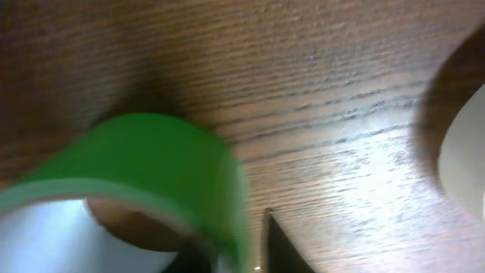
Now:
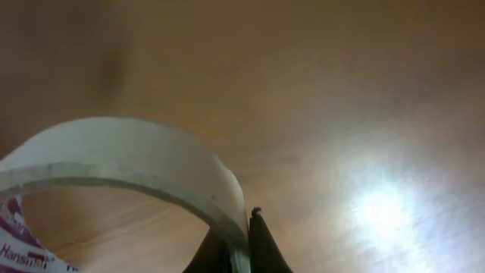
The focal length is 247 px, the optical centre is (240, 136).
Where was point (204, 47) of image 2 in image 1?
out of view
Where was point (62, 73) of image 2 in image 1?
out of view
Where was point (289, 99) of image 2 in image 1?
out of view
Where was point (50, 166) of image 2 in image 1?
moved
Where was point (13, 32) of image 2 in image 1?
out of view
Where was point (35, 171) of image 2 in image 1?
moved
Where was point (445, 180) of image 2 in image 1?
out of view
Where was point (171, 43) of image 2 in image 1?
out of view
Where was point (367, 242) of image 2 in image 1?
out of view
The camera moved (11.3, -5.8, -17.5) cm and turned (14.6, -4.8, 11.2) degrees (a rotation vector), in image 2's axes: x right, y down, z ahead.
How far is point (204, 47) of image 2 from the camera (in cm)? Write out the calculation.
Same point in image 1: out of view, so can't triangulate
Estimated depth ≈ 24.8 cm
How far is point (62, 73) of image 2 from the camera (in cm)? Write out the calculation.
Same point in image 1: out of view, so can't triangulate
Estimated depth ≈ 25.6 cm
